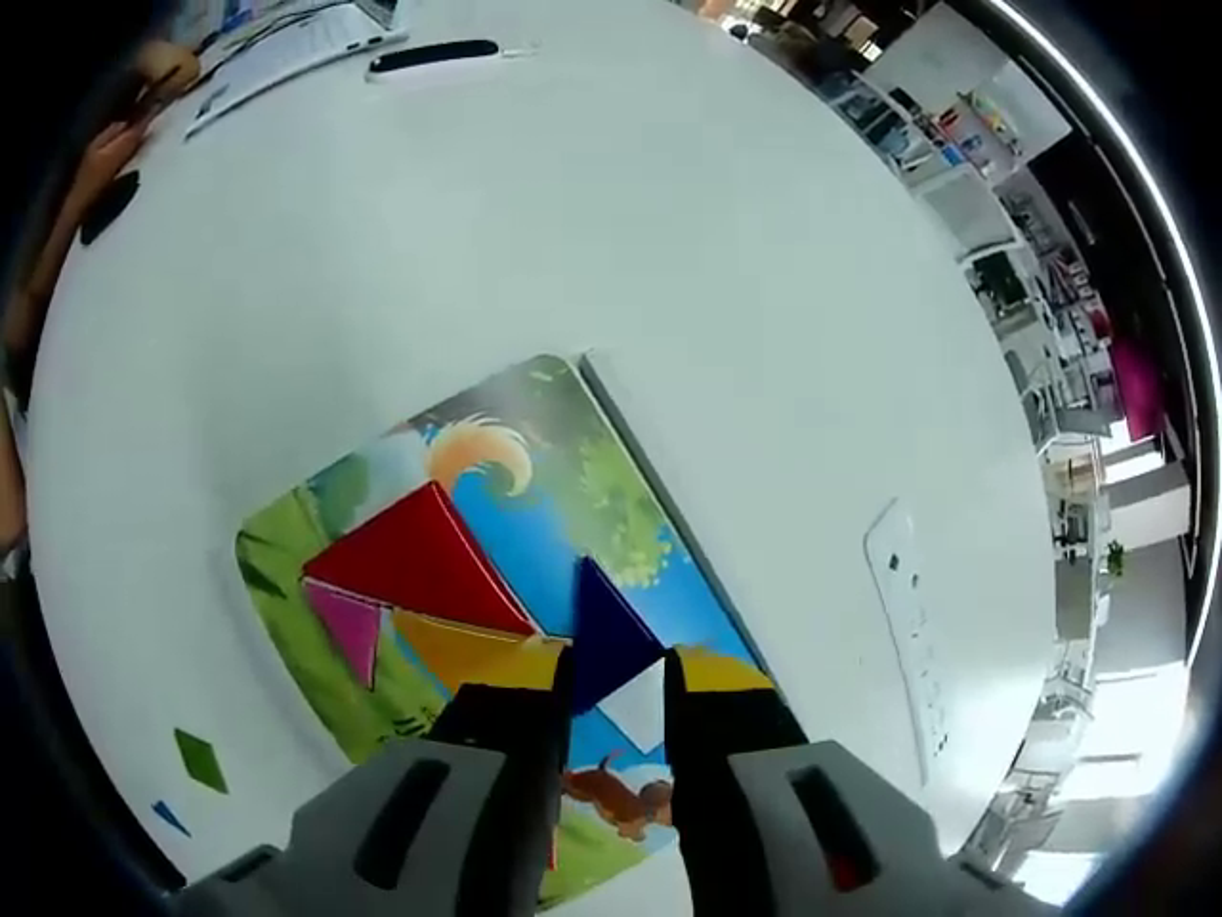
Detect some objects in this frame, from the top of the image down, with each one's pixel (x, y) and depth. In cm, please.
colorful picture board: [527, 463], 13.7 cm
red triangle piece: [417, 554], 11.8 cm
white power strip: [894, 560], 21.5 cm
pink puzzle piece: [352, 625], 10.5 cm

